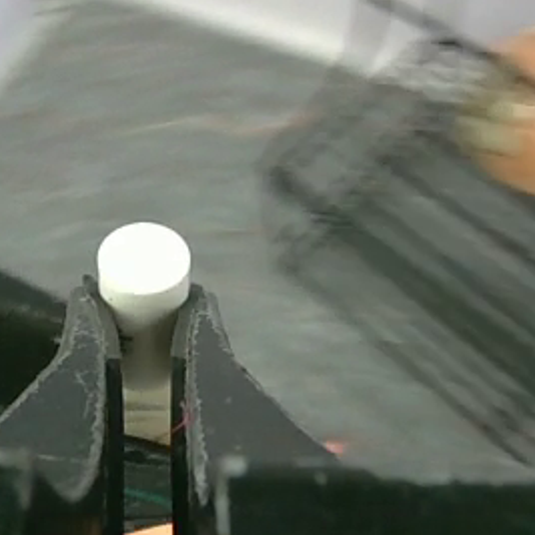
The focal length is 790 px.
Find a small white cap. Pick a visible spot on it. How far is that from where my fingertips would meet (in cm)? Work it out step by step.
Where the fingertips would meet: at (152, 307), depth ~ 14.9 cm
Small white cap: at (141, 257), depth ~ 13.2 cm
Ahead = object depth - fingertip depth = 13.2 - 14.9 = -1.7 cm
Right of the fingertips ~ -0.2 cm
Down from the fingertips ~ -1.1 cm
Straight-line distance = sqrt(ahead**2 + right**2 + down**2) = sqrt((-1.7)**2 + (-0.2)**2 + (-1.1)**2) = 2.0 cm
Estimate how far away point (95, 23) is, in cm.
93.2
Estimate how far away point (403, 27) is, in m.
0.750
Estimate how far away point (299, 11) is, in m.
0.811
